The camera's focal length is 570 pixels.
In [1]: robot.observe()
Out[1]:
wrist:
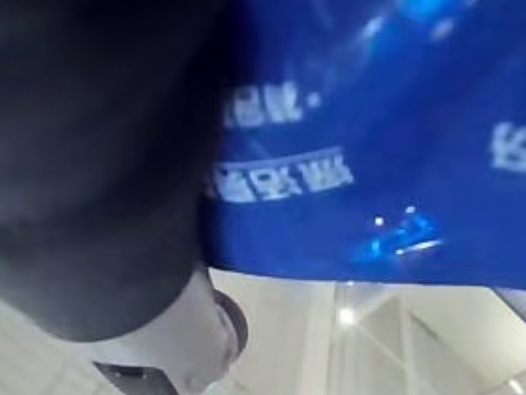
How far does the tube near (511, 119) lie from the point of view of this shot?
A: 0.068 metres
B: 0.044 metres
A
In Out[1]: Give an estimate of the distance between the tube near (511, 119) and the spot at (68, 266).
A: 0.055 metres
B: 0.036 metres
A
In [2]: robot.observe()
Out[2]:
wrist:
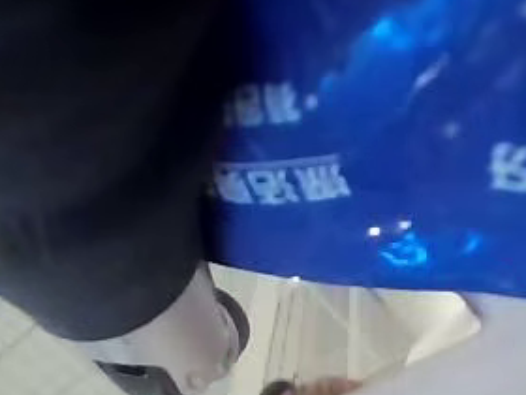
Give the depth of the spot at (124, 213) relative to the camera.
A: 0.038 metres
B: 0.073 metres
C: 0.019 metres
B
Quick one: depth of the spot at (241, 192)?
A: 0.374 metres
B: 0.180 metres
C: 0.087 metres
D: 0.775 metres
C
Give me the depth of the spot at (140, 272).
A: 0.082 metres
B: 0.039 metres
A
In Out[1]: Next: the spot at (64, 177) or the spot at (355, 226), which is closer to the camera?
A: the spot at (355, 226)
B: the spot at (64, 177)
B
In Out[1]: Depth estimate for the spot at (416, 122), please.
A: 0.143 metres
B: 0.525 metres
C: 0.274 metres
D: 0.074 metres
D
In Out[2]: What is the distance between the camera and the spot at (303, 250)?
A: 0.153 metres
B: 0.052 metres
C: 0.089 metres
C
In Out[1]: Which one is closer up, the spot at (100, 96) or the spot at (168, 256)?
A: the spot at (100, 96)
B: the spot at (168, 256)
A
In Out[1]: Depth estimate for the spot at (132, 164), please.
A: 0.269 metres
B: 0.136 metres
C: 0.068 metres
C
